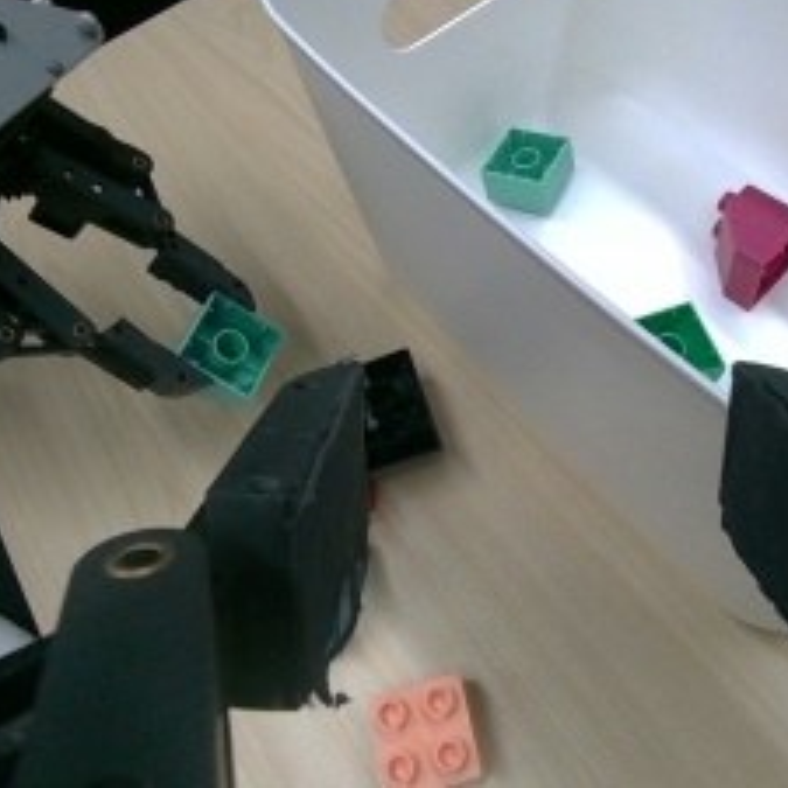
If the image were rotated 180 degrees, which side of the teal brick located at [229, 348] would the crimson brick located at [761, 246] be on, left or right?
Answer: left
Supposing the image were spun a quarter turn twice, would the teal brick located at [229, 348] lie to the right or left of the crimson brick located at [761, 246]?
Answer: right
